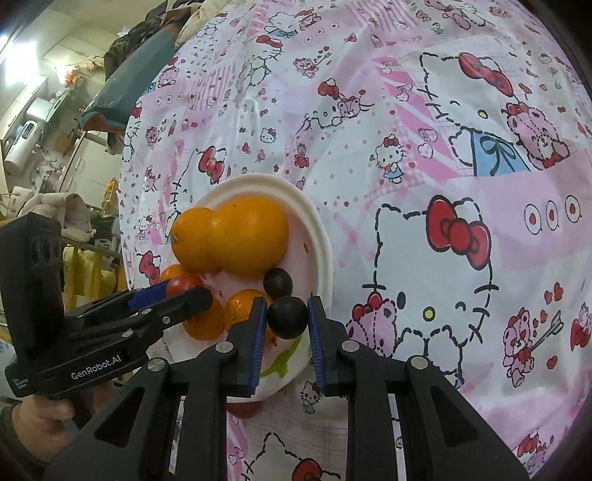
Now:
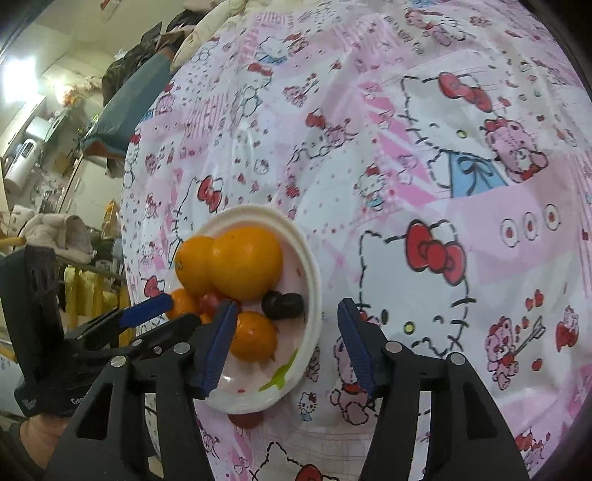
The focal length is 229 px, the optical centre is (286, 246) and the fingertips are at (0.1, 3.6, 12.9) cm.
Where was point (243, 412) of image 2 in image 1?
[242, 401]
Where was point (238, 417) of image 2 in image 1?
[235, 406]
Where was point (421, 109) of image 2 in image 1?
[441, 86]
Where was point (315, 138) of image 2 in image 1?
[328, 107]
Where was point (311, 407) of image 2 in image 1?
[315, 399]
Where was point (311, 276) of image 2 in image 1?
[321, 252]
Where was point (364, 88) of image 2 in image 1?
[380, 62]
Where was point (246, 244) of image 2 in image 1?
[250, 215]
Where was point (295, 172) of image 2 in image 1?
[305, 141]
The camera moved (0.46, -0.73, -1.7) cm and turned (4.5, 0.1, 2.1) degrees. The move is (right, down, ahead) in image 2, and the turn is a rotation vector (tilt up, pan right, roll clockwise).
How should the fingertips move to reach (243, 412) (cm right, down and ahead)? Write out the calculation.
In image 1: (242, 401)
Lens distortion: too large to triangulate
Depth by eye ≈ 14.5 cm
Right of the camera ≈ -3.4 cm
Down from the camera ≈ 13.3 cm
Offset = (right, down, depth) - fingertips = (-3.4, 13.3, 14.5) - (0.1, 3.6, 12.9) = (-3.5, 9.7, 1.6) cm
Would the fingertips close on that exact spot? no
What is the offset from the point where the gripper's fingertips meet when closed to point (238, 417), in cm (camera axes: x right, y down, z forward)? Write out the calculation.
In image 1: (235, 406)
Lens distortion: too large to triangulate
Depth by eye ≈ 15.7 cm
Right of the camera ≈ -4.3 cm
Down from the camera ≈ 15.2 cm
Offset = (right, down, depth) - fingertips = (-4.3, 15.2, 15.7) - (0.1, 3.6, 12.9) = (-4.4, 11.6, 2.8) cm
Would the fingertips close on that exact spot? no
